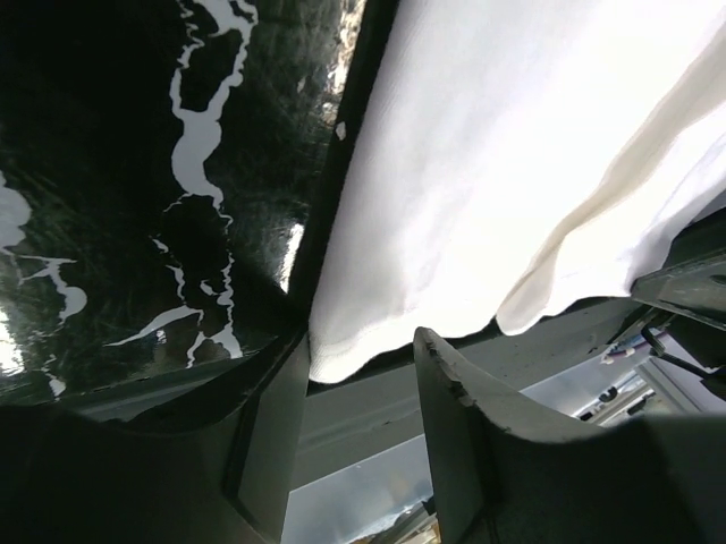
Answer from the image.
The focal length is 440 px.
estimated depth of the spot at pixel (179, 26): 67 millimetres
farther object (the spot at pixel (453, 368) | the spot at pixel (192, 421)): the spot at pixel (453, 368)
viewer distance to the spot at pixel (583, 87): 123 millimetres
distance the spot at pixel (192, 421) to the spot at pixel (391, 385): 172 millimetres
